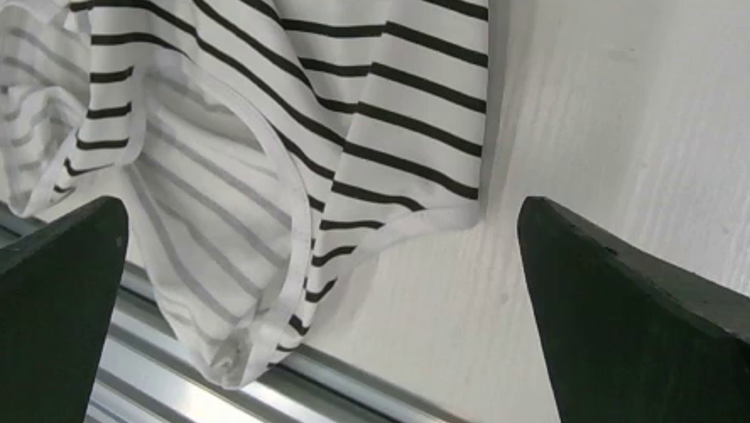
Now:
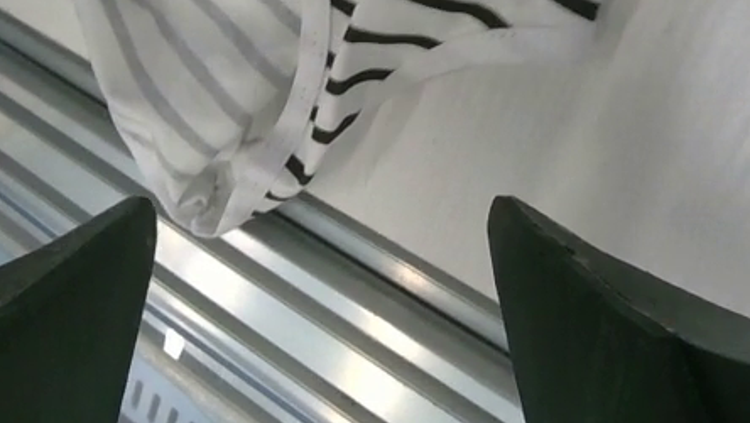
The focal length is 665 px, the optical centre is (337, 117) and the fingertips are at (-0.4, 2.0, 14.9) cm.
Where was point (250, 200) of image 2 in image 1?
[265, 353]
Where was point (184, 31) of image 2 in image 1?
[209, 234]
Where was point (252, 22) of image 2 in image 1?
[257, 223]
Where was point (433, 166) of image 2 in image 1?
[393, 313]
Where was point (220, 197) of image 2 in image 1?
[242, 357]
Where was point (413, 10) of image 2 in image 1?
[363, 205]
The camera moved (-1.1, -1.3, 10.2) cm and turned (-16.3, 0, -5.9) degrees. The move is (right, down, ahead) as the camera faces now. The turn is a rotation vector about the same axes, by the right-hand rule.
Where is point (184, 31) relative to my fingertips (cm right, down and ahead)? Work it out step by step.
Same point in image 1: (209, 234)
Lens distortion: small
With the camera's turn undone = (209, 234) rotated by (16.3, 0, 5.9) degrees = (208, 30)
Disparity in x = 208 - 184 = 24 px
Pixels from centre = 208 - 337 = -129 px
Depth = (focal length * move right - pixels from centre * move ahead) / disparity = (665 * (-1.1) - (-129) * 10.2) / 24 = (-731.5 - (-1315.8)) / 24 = 584.3 / 24 = 24.3 cm
Right of the camera = (x - centre x) * depth / focal length = (184 - 337) * 24.3 / 665 = -5.6 cm
Down from the camera = (y - centre y) * depth / focal length = (31 - 117) * 24.3 / 665 = -3.1 cm
From the fingertips = (right, down, depth) - fingertips = (-5.6, -3.1, 24.3) - (-0.4, 2.0, 14.9) = (-5.2, -5.1, 9.4) cm
Is that point where the fingertips would close? no
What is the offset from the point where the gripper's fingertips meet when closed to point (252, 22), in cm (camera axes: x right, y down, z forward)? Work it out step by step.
Same point in image 1: (257, 223)
Lens distortion: small
With the camera's turn undone = (257, 223) rotated by (16.3, 0, 5.9) degrees = (257, 24)
Disparity in x = 257 - 252 = 5 px, too small to triangulate
Depth by eye ≈ 24.4 cm
Right of the camera = (x - centre x) * depth / focal length = (252 - 337) * 24.4 / 665 = -3.1 cm
Down from the camera = (y - centre y) * depth / focal length = (22 - 117) * 24.4 / 665 = -3.5 cm
From the fingertips = (right, down, depth) - fingertips = (-3.1, -3.5, 24.4) - (-0.4, 2.0, 14.9) = (-2.7, -5.5, 9.5) cm
Is that point where the fingertips would close? no
